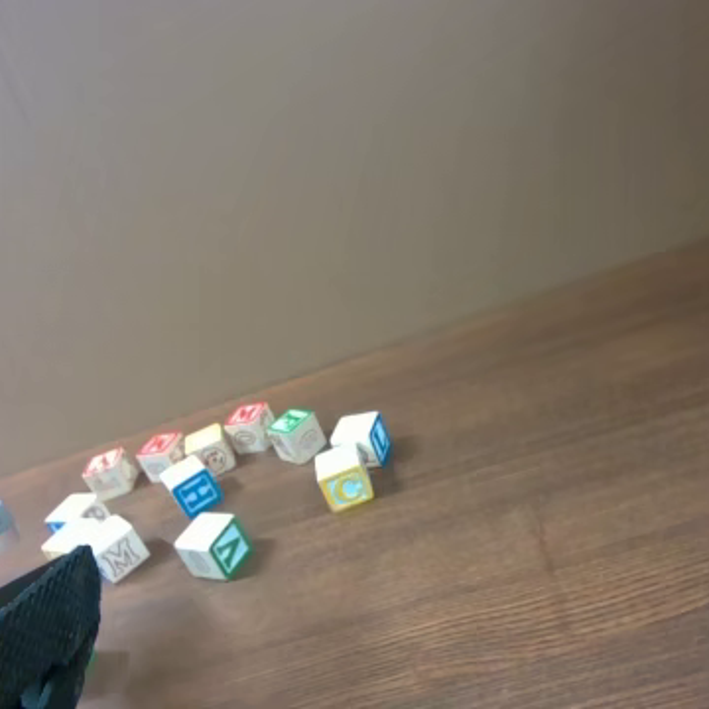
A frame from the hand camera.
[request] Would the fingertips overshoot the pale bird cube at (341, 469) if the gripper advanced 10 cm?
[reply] no
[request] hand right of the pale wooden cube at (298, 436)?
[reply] yes
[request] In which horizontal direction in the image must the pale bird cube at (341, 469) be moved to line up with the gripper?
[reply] right
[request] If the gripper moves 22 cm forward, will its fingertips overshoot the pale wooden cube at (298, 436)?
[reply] no
